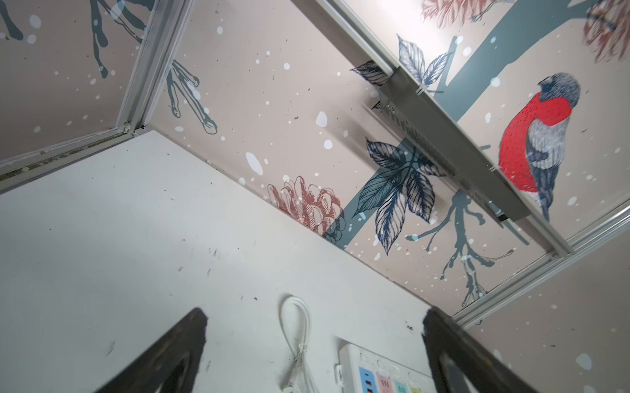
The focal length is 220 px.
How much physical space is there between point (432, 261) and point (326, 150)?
52.2cm

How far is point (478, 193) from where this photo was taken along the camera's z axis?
0.467 m

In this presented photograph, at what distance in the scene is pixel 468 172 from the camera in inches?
16.95

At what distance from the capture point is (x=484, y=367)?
6.3 centimetres

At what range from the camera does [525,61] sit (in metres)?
0.502

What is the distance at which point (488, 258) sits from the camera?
2.457 ft

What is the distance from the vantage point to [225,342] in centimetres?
28.9

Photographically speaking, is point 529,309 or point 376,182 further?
point 529,309

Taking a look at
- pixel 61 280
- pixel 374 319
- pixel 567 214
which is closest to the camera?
pixel 61 280

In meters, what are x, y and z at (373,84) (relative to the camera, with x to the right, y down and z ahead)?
(0.140, -0.232, 0.515)

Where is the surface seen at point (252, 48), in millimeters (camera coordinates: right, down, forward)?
(-132, -286, 473)

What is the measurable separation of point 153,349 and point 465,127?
690 mm

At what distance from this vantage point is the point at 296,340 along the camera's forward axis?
1.169 feet

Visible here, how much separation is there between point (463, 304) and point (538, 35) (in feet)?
2.652

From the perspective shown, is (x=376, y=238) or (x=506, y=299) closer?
(x=376, y=238)

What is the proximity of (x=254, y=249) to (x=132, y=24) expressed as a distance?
0.430m

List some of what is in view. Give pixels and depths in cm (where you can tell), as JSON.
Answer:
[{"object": "looped white cable", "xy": [296, 333]}, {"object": "strip", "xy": [374, 370], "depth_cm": 37.4}]

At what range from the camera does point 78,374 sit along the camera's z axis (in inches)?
7.70
